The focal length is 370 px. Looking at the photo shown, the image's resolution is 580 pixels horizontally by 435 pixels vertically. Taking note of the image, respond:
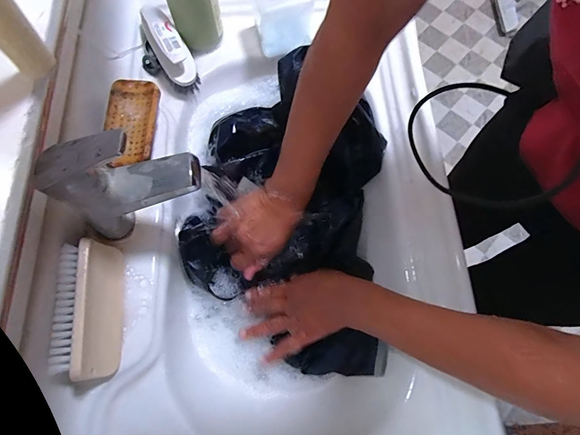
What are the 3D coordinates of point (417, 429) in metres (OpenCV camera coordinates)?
(0.137, 0.229, 0.398)

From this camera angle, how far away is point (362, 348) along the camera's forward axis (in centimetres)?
47.4

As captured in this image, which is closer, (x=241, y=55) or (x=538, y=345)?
(x=538, y=345)

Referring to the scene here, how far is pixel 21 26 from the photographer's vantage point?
0.167 m

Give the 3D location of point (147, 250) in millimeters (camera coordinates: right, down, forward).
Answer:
(-174, 40, 450)

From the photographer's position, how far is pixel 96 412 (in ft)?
1.279

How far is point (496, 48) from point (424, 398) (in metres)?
1.685

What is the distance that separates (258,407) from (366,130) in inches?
15.74

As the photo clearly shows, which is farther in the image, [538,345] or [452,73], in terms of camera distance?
[452,73]

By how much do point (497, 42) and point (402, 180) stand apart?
1.504m

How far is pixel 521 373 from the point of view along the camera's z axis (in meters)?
0.258

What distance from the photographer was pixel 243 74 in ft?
1.924

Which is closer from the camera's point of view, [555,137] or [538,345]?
[538,345]

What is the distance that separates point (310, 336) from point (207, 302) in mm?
161

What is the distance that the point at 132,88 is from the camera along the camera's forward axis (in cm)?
48.8

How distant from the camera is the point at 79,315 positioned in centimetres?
36.4

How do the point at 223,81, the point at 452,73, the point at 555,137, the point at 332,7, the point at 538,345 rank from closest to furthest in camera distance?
the point at 538,345
the point at 332,7
the point at 555,137
the point at 223,81
the point at 452,73

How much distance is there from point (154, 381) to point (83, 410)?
73 mm

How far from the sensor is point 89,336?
37.1 cm

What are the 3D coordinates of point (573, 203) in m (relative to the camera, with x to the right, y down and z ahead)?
(0.299, -0.015, 0.389)

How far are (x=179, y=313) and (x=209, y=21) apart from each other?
41.8 centimetres

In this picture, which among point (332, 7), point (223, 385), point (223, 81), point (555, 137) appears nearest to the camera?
point (332, 7)

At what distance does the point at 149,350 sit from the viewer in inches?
16.44
